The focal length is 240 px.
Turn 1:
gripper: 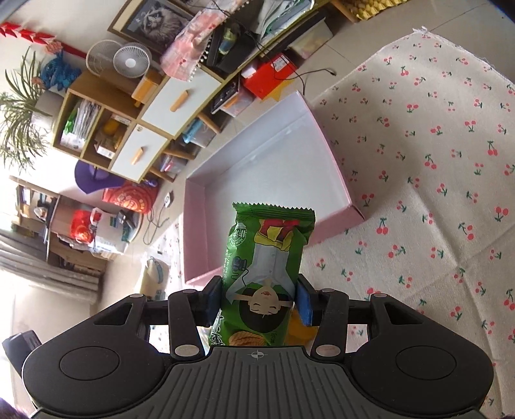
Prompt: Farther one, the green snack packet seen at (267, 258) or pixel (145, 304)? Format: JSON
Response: {"value": "green snack packet seen at (267, 258)"}

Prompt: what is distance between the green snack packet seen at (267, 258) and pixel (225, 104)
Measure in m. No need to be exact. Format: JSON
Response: {"value_m": 1.08}

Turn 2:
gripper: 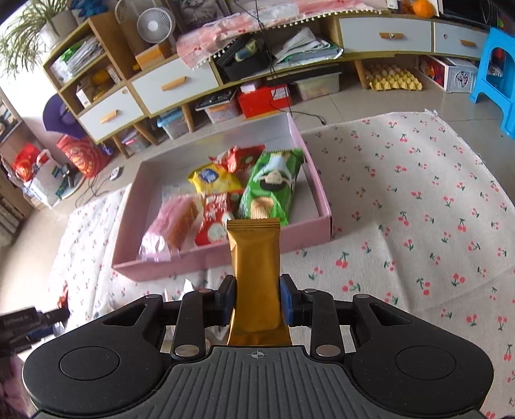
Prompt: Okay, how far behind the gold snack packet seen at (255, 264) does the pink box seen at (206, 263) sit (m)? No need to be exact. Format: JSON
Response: {"value_m": 0.13}

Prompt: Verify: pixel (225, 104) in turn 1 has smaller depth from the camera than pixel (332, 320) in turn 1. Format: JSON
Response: {"value": false}

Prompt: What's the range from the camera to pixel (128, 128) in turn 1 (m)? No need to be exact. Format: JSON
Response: {"value_m": 0.99}

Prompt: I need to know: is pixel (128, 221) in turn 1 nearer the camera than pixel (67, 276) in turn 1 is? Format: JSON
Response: {"value": true}

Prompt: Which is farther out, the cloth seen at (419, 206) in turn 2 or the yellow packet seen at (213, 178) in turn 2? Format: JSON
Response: {"value": "yellow packet"}

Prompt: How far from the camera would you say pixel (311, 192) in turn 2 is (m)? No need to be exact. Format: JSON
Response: {"value_m": 0.28}

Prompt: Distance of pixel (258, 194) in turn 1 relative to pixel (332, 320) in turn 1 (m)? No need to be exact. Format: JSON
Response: {"value_m": 0.29}

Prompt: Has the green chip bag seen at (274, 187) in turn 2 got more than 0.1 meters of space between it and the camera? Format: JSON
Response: {"value": true}

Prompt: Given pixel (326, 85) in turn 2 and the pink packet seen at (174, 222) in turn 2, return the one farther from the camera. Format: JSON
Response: {"value": "pixel (326, 85) in turn 2"}

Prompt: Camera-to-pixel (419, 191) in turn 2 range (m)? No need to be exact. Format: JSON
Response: {"value_m": 0.24}

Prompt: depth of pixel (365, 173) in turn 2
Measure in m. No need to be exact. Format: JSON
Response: {"value_m": 0.28}

